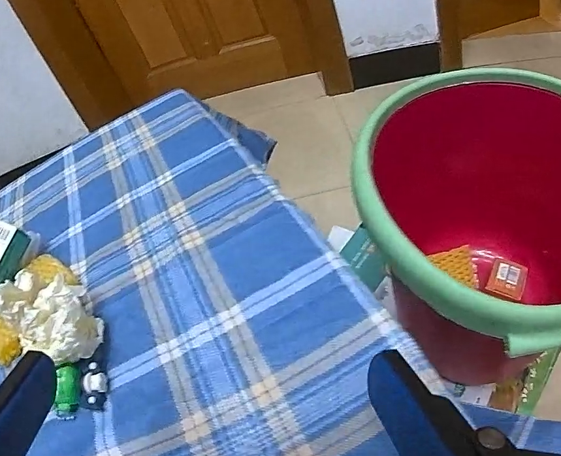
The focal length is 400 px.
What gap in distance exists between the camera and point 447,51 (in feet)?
4.110

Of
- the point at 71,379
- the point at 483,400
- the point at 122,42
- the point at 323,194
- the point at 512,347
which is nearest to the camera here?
the point at 71,379

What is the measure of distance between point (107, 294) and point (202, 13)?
53.90 inches

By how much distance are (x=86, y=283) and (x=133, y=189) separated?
0.312 feet

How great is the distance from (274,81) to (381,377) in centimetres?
155.1

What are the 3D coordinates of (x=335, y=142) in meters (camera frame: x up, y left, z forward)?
(0.254, -0.168, 1.176)

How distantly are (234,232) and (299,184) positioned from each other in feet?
2.794

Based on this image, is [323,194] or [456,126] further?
[323,194]

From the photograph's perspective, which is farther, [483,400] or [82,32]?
[82,32]

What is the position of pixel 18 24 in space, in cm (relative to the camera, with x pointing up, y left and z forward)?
(69.9, 83.0, 99.6)

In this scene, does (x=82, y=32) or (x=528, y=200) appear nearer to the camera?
(x=528, y=200)

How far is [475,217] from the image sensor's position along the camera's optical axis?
1.413 feet

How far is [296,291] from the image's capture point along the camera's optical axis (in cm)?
20.8

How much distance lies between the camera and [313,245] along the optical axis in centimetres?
22.6

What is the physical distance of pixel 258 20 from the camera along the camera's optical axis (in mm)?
1345

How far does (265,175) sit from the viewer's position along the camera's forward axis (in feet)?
0.929

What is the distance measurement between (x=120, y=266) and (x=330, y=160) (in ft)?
3.069

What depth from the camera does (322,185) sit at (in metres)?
1.062

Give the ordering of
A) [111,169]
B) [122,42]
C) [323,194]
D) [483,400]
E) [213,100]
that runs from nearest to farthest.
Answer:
[111,169] → [483,400] → [323,194] → [122,42] → [213,100]

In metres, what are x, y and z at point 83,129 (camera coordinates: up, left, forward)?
(0.383, 0.730, 1.356)

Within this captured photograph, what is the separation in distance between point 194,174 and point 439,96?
0.231 meters

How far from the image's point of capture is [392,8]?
3.759 ft

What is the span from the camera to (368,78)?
4.345 feet
